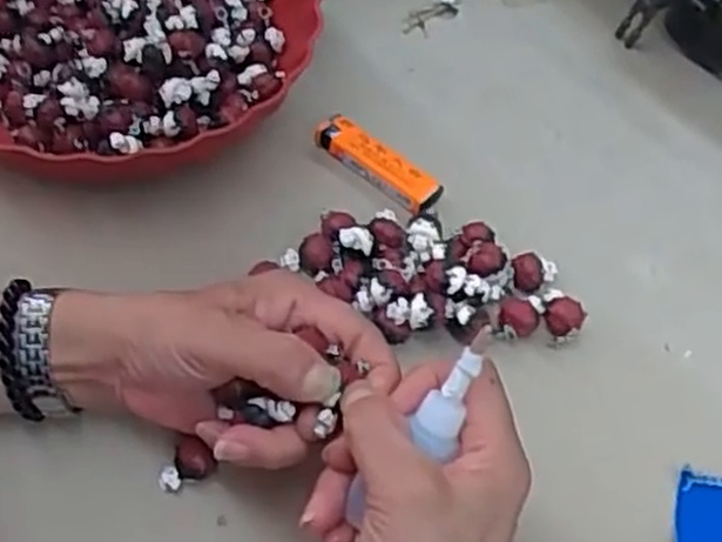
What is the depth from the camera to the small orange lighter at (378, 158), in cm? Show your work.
Edge pixels: (321, 123), (435, 204)
Actual size parallel to the image plane ≈ 8.1 cm
Apparent size = √((435 − 321)² + (204 − 123)²) = 140 px
Focal length ≈ 920 px
Depth = focal length × actual size / apparent size = 920 × 8.1 / 140 = 53.2 cm
